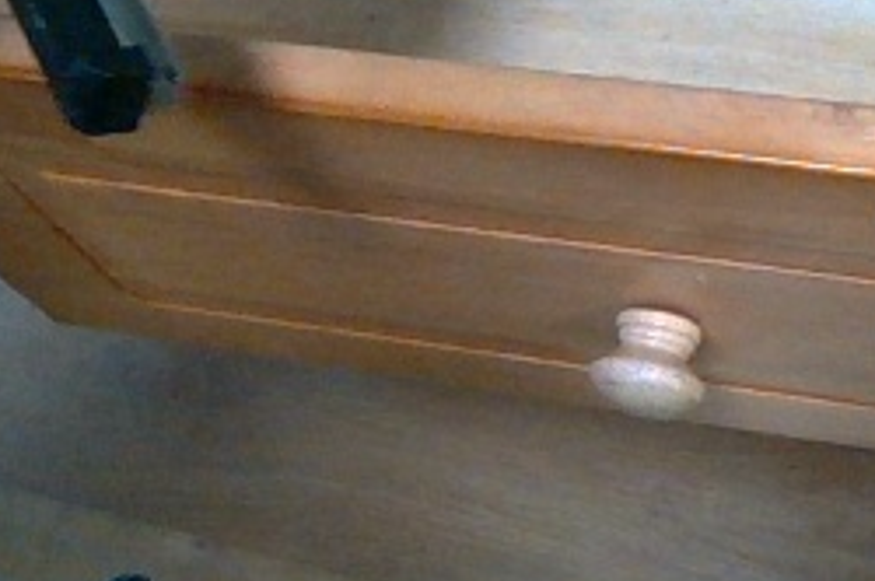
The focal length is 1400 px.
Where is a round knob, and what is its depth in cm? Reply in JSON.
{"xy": [642, 379], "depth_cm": 28.6}
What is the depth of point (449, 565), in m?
0.623
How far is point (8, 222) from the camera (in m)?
0.334
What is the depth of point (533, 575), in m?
0.617
